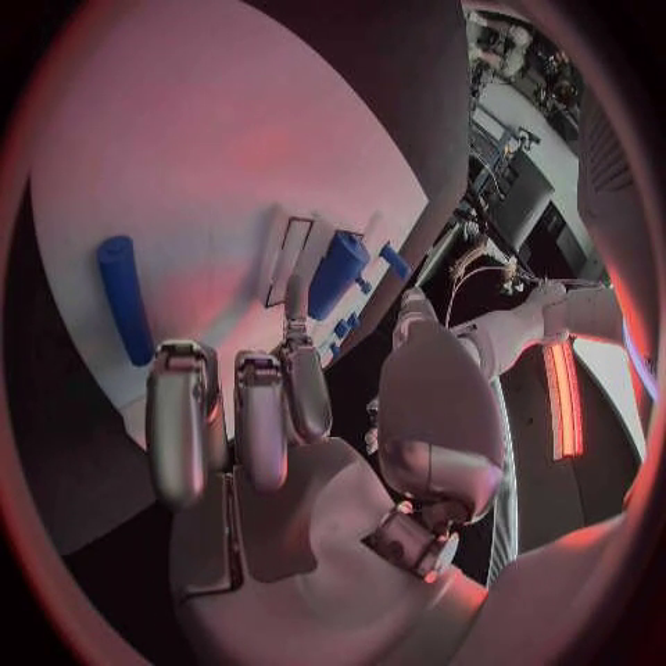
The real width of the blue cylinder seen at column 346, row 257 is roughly 2.6 cm.
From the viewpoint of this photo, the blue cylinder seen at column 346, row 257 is 12.0 cm away.
